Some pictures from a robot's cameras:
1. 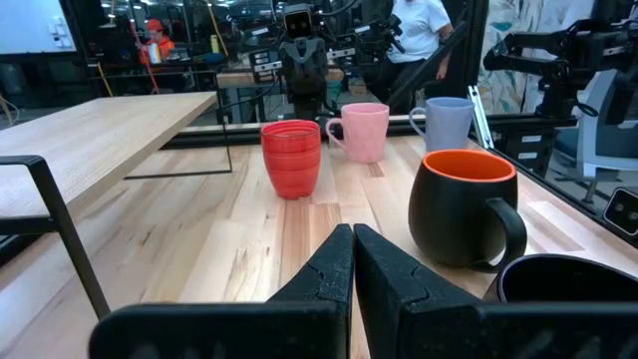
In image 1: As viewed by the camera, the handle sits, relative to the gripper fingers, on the right.
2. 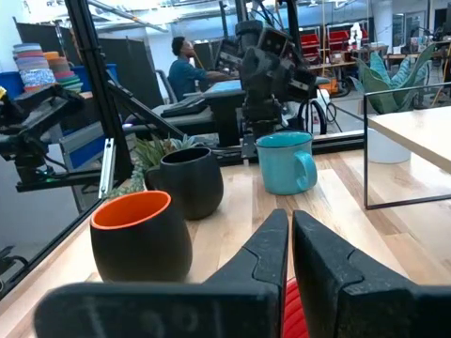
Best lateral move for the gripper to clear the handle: left.
